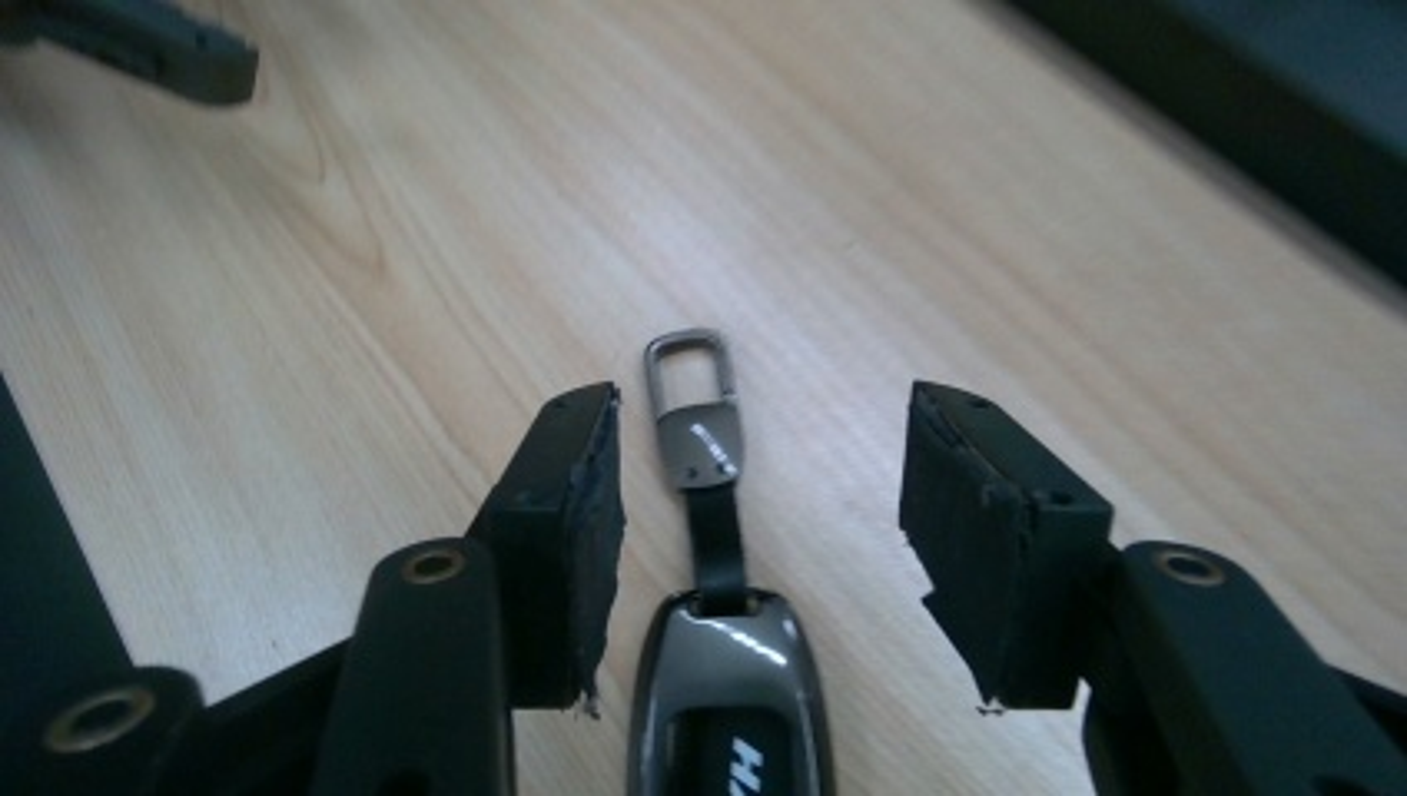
**In camera-relative terms, what left/right, up/down and forward/back movement carries the key fob at pixel (731, 737) to the position of the grey carabiner clip at pixel (701, 426)? A rough figure will do.**
left 1 cm, then up 6 cm, then forward 3 cm

**In terms of width, is the grey carabiner clip larger than 3 cm?**
no

